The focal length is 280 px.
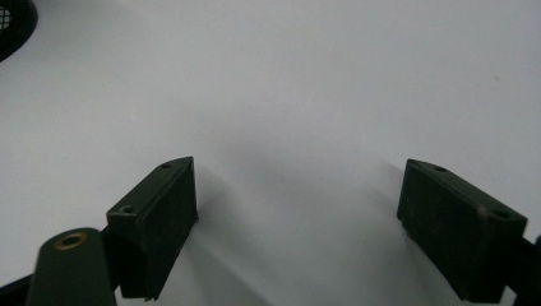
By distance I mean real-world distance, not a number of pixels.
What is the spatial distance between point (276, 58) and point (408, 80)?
6.3 cm

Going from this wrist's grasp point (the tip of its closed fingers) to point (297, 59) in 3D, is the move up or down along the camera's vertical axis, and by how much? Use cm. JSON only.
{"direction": "up", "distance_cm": 5.3}

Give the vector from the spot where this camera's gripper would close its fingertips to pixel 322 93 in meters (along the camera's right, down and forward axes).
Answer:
(0.014, -0.032, 0.009)

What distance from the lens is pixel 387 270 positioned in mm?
83

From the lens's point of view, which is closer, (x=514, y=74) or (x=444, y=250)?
(x=444, y=250)

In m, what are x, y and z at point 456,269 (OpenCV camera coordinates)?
(0.044, 0.028, 0.065)

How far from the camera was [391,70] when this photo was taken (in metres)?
0.131

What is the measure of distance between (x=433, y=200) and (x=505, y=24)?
14.5 cm

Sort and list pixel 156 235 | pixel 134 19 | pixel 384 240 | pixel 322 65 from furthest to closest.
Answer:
pixel 134 19
pixel 322 65
pixel 384 240
pixel 156 235

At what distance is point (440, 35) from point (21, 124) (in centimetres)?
20.3

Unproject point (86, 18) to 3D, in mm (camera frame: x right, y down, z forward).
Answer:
(-107, -78, 160)

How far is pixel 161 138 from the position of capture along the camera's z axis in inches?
4.20

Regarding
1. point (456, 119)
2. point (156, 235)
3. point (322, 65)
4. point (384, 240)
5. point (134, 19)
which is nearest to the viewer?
point (156, 235)

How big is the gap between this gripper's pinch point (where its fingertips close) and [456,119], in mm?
70

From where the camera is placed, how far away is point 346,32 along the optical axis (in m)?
0.150

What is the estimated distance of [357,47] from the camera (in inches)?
5.59

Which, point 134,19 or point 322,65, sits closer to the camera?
point 322,65

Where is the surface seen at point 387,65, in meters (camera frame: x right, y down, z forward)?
(0.057, -0.042, 0.134)

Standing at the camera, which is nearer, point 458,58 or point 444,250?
point 444,250

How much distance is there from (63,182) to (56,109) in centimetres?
3.8

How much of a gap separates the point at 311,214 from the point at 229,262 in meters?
0.030

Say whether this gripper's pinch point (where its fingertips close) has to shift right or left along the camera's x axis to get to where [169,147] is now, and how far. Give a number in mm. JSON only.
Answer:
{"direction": "left", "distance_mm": 47}

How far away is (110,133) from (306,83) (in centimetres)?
8.5

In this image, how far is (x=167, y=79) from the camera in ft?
0.420

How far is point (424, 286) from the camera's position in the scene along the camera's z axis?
3.20 inches

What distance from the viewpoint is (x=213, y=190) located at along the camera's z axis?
0.096 meters

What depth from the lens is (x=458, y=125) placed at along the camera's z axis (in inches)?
4.35
